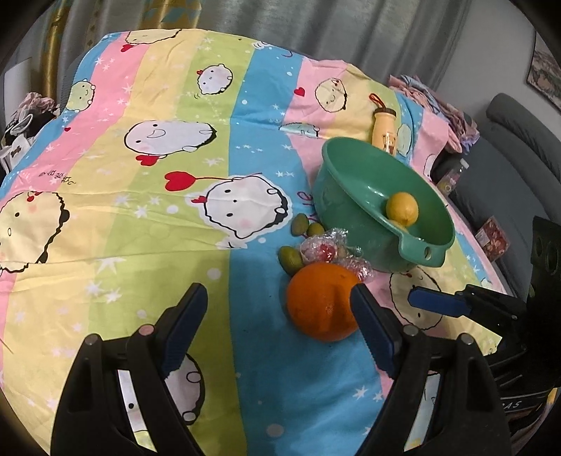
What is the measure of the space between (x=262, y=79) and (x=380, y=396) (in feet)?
1.826

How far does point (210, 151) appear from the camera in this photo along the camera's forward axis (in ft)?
0.990

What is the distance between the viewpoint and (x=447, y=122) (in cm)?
52.9

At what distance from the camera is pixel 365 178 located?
1.083 ft

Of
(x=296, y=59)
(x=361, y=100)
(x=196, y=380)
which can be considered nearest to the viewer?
(x=196, y=380)

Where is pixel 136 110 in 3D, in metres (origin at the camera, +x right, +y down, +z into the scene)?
(-0.309, -0.253, 0.328)

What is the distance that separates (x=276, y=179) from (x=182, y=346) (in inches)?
10.01

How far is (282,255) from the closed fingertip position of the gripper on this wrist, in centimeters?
6.7

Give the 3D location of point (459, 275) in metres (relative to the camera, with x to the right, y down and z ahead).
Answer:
(0.315, 0.082, 0.277)

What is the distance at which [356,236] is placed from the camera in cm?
20.1

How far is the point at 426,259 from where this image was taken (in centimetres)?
16.4

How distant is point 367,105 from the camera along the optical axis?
47.9 cm

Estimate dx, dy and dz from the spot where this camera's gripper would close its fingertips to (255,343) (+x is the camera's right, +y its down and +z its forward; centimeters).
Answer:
(-1.9, 5.1, 1.3)

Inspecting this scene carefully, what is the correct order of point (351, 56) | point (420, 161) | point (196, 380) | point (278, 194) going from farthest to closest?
point (351, 56) > point (420, 161) > point (278, 194) > point (196, 380)

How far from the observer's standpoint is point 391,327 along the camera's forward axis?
73 millimetres

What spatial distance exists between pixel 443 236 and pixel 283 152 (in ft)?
0.947

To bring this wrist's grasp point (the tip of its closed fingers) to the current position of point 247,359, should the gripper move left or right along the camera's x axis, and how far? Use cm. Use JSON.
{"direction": "left", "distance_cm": 2.5}

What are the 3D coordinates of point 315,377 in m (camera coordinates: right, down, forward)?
(0.025, 0.112, 0.134)

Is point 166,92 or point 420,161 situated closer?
point 166,92

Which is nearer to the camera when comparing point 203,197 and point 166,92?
point 203,197

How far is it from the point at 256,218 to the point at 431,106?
78.4cm

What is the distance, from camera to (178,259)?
0.171 metres

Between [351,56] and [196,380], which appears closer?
[196,380]

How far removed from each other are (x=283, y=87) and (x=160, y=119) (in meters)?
0.276

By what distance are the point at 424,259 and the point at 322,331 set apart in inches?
4.52

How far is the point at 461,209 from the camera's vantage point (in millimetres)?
605

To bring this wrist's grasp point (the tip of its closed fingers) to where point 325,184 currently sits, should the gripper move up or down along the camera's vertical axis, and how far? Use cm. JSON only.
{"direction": "up", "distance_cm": 8.3}
